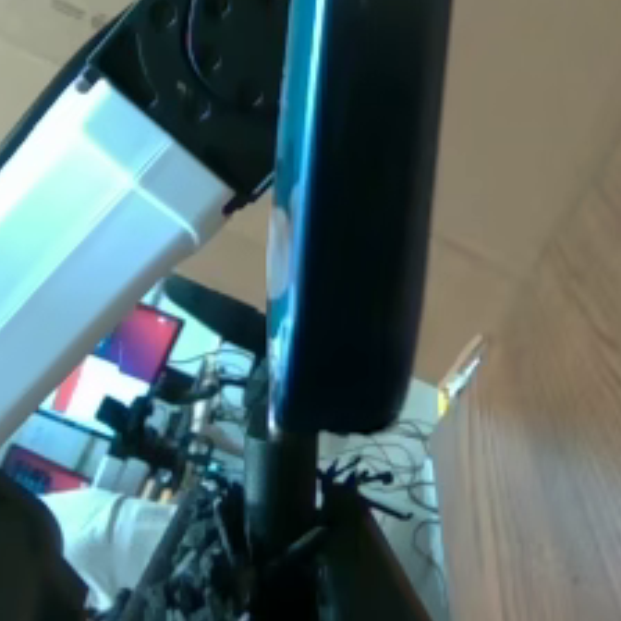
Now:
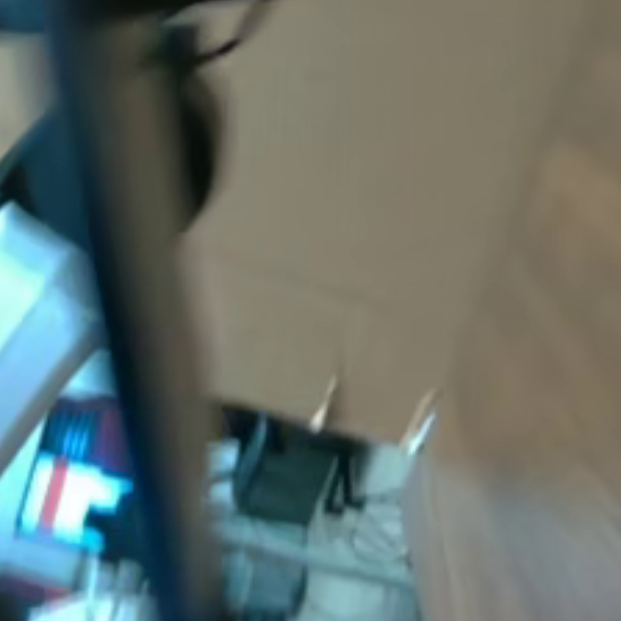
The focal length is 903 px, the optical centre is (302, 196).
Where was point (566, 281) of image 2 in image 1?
out of view
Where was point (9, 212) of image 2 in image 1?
[103, 90]
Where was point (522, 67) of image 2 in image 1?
out of view
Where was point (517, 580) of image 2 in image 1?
[558, 542]
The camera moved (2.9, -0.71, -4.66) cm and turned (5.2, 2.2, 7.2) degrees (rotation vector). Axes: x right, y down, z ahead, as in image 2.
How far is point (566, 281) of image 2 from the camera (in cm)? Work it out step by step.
In image 1: out of view, so can't triangulate
Depth ≈ 71.0 cm
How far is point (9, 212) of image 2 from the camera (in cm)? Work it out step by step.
In image 1: (103, 90)
Lens distortion: small
With the camera's turn undone = (103, 90) rotated by (-5.2, -2.2, -7.2) degrees = (61, 200)
Parallax in x = 61 - 9 = 52 px
Pixels from centre = 61 - 302 = -241 px
Depth = (focal length · move right - pixels from centre · move ahead) / parallax = (903 · 2.9 - (-241) · (-4.66)) / 52 = (2618.7 - 1123.06) / 52 = 1495.64 / 52 = 28.8 cm
